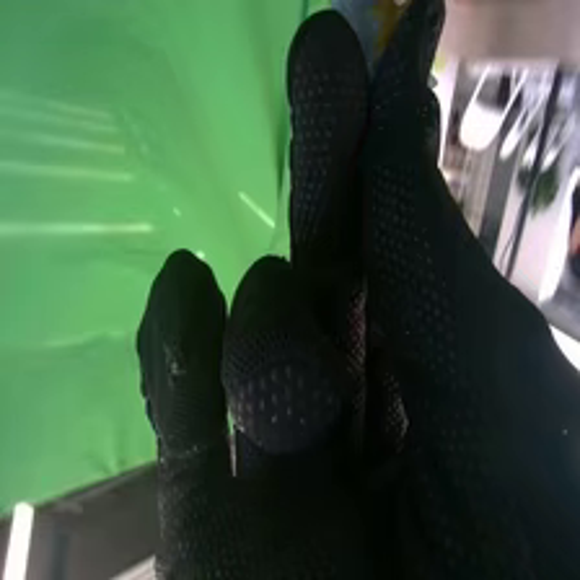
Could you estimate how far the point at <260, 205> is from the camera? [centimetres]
Approximately 126.2 centimetres.
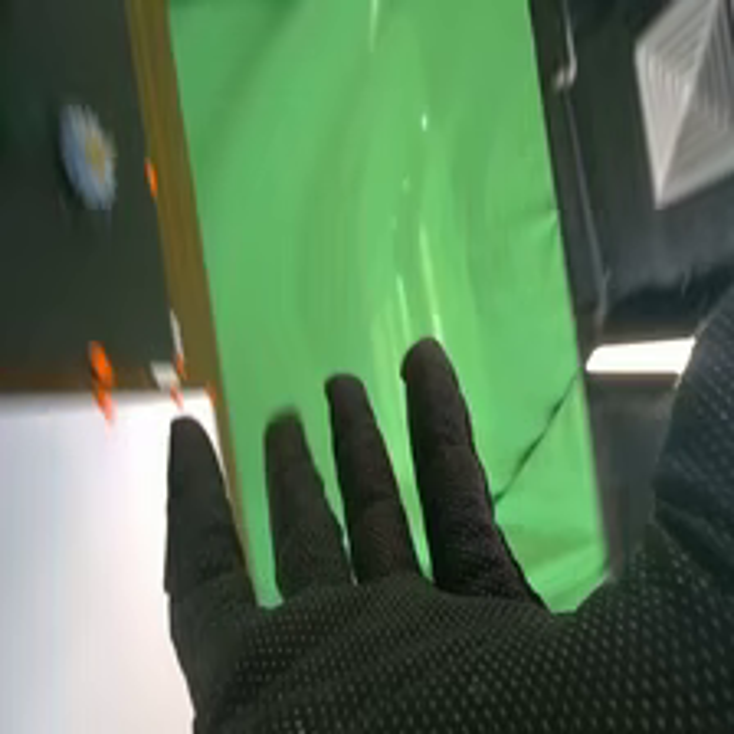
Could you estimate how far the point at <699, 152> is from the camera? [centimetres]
Approximately 176.3 centimetres.
